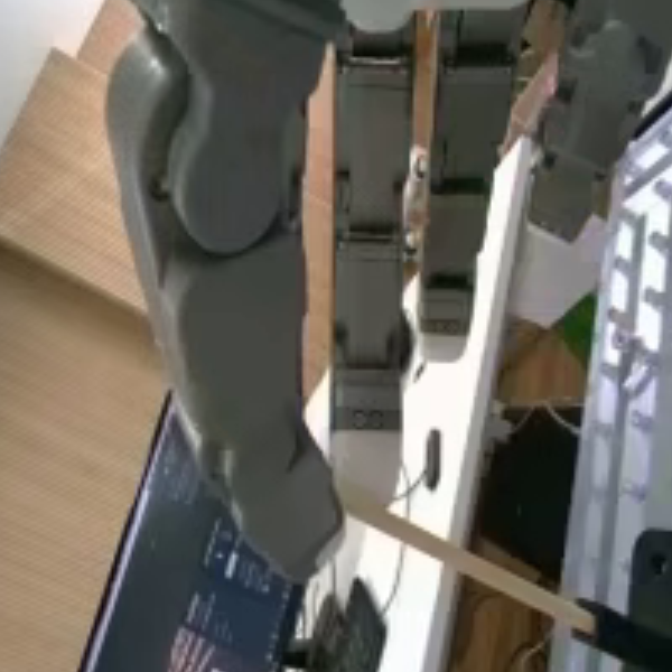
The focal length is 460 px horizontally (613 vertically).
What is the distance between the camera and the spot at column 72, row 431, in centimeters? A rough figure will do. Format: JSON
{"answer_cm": 246}
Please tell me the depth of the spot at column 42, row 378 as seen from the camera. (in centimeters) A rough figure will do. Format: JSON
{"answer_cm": 249}
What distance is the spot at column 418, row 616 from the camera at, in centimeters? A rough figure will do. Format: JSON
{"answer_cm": 53}
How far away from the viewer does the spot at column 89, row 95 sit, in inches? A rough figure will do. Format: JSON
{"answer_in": 104}
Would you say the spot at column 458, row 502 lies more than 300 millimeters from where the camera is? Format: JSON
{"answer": true}
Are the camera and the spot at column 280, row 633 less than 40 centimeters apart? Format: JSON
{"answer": false}
